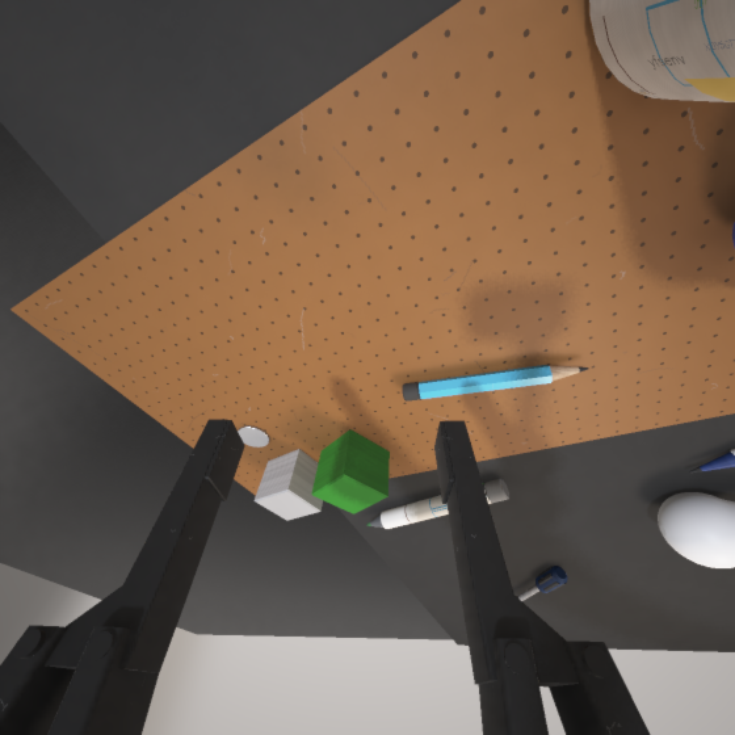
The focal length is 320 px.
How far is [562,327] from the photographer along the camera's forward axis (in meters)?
0.161

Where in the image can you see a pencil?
(487, 381)

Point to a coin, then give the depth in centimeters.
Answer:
(253, 436), 23.8 centimeters

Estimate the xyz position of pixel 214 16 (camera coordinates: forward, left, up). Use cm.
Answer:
(10.0, 4.7, 10.9)

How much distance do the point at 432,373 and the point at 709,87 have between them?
138 millimetres

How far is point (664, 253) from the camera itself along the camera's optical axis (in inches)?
5.30

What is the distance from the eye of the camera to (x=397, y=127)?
0.375 feet

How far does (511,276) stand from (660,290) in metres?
0.067

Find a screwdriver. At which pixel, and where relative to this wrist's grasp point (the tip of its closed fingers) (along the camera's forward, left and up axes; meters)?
(546, 582), offset (0.238, -0.205, -0.209)

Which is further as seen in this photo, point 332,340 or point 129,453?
point 129,453

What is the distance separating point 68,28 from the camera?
10.5 centimetres

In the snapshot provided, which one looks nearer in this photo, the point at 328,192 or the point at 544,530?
the point at 328,192

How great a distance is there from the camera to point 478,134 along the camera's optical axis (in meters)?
0.114

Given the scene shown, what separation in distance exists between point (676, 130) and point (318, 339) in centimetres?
16.1

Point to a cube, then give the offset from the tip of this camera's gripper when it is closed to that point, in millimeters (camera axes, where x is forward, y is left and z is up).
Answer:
(352, 473), offset (91, -1, -43)

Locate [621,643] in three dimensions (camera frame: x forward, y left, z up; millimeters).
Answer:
(539, -422, -459)

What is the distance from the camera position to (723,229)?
0.127 meters

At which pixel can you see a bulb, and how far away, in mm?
(700, 528), 215 mm

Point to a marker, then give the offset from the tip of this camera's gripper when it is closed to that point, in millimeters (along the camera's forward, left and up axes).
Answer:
(433, 507), offset (154, -65, -92)

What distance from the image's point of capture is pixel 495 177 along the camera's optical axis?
122mm

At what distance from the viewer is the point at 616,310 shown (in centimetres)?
15.3

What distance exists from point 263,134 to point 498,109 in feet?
0.272

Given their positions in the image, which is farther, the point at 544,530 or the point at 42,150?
the point at 544,530
